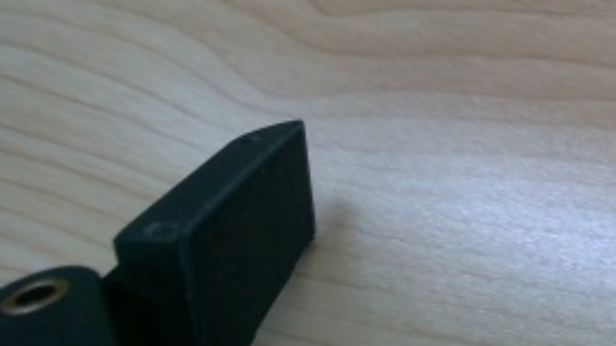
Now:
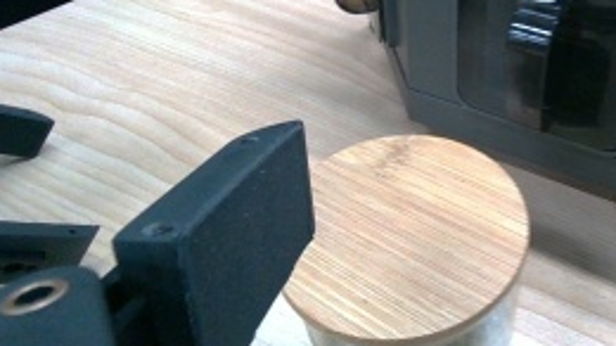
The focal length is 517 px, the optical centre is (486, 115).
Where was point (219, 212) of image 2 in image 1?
on the gripper
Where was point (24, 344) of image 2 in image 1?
on the gripper
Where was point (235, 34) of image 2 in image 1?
out of view
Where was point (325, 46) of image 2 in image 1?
out of view
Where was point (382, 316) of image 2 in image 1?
out of view
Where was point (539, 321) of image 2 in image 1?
out of view
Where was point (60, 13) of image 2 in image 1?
out of view
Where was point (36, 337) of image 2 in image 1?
on the gripper
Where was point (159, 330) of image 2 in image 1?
on the gripper
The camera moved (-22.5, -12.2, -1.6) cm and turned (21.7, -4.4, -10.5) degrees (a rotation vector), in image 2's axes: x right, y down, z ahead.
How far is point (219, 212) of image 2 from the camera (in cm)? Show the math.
Match in image 1: it moves with the camera, so can't triangulate
Depth ≈ 6.8 cm
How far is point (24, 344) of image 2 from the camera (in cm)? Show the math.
Match in image 1: it moves with the camera, so can't triangulate
Depth ≈ 4.9 cm
